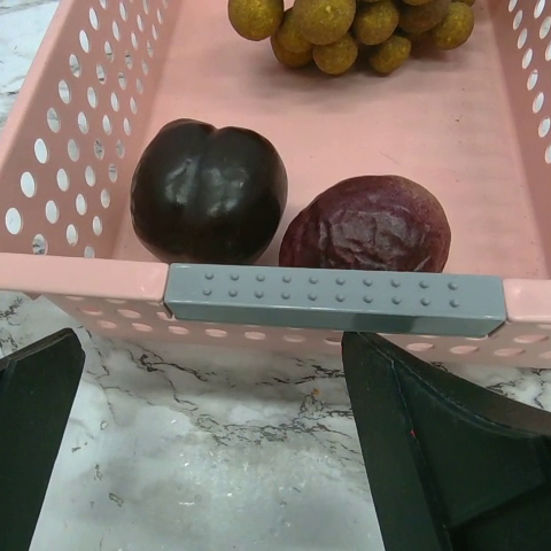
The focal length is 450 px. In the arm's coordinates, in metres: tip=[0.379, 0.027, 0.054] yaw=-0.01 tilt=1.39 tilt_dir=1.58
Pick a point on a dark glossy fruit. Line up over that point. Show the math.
Dark glossy fruit: at (209, 184)
Spot straight below the gripper: (210, 337)
Offset right in the image ≈ 0.002 m
Offset up in the image ≈ 0.049 m
Image right, in the arm's axes = (cos(yaw), sin(yaw)) = (cos(-0.01), sin(-0.01)) = (1.000, -0.010)
Image up, in the arm's axes = (-sin(yaw), cos(yaw)) = (0.010, 1.000)
Move = offset right × image right + offset up × image up = 0.002 × (1.000, -0.010) + 0.049 × (0.010, 1.000) = (0.002, 0.049) m
New position = tip + move = (0.379, 0.027) + (0.002, 0.049) = (0.381, 0.076) m
Length of the move = √(0.002² + 0.049²) = 0.049 m
Lined up to begin with (within 0.02 m)? 0.049 ≥ 0.02, so no
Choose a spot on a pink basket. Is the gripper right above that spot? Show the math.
Pink basket: at (487, 123)
Spot straight below the gripper: (210, 337)
Offset right in the image ≈ 0.136 m
Offset up in the image ≈ 0.126 m
Image right, in the arm's axes = (cos(yaw), sin(yaw)) = (cos(-0.01), sin(-0.01)) = (1.000, -0.010)
Image up, in the arm's axes = (-sin(yaw), cos(yaw)) = (0.010, 1.000)
Move = offset right × image right + offset up × image up = 0.136 × (1.000, -0.010) + 0.126 × (0.010, 1.000) = (0.137, 0.125) m
New position = tip + move = (0.379, 0.027) + (0.137, 0.125) = (0.516, 0.152) m
Length of the move = √(0.137² + 0.125²) = 0.185 m
Lined up (within 0.02 m)? 0.185 ≥ 0.02, so no
